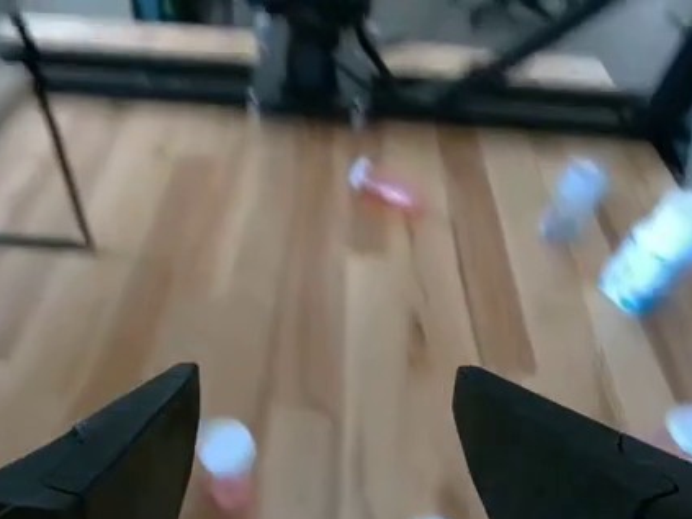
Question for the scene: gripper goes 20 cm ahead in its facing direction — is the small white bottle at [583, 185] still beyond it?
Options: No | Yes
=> Yes
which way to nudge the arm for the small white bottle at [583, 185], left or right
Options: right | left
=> right
